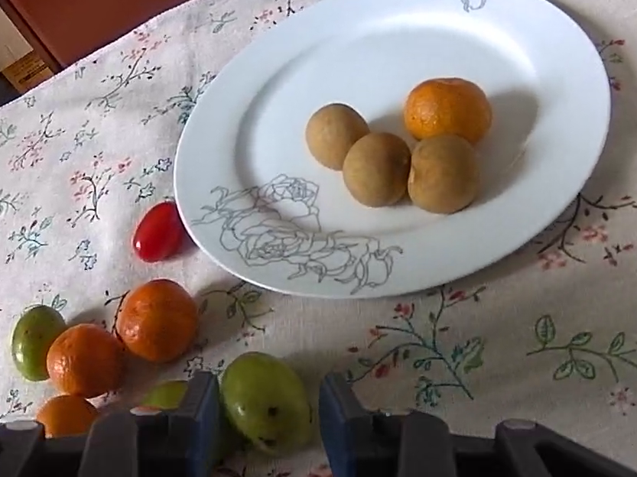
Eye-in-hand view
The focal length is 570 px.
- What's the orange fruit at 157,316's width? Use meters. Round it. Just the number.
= 0.03
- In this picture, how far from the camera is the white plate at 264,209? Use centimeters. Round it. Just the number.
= 25
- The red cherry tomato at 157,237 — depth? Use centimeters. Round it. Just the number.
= 26
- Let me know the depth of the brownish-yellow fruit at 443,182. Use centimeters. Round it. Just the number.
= 19
